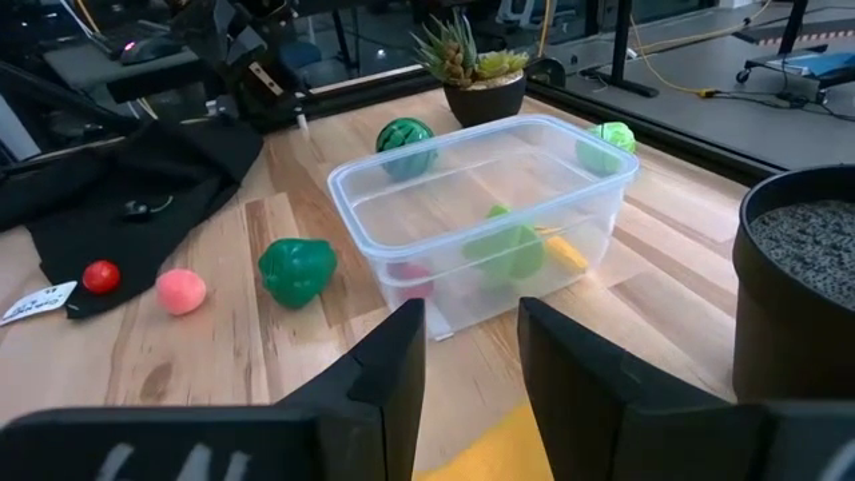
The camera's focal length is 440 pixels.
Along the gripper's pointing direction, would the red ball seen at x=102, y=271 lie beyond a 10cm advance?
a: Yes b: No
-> a
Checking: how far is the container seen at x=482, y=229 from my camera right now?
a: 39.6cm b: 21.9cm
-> b
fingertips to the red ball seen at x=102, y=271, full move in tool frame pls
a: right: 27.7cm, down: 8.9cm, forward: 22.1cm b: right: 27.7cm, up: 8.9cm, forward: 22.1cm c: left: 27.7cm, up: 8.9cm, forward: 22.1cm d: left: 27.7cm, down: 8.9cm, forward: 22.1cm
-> d
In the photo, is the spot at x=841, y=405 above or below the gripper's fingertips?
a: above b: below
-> b
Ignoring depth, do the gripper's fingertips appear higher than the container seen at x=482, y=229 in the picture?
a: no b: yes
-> a
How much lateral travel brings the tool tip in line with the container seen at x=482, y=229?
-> right: 1.4cm
